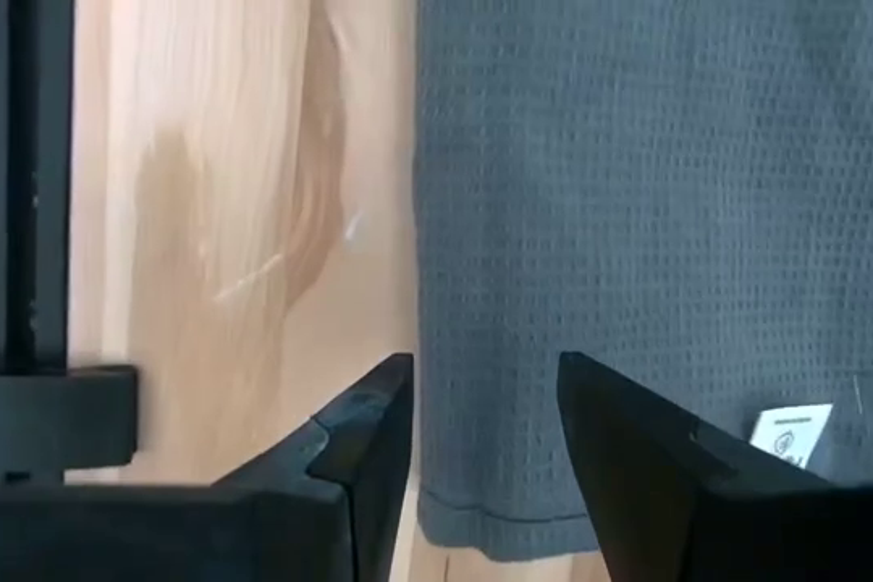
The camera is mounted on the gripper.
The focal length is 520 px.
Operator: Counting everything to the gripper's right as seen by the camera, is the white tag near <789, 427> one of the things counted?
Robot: Yes.
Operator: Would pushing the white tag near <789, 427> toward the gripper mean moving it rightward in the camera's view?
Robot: No.
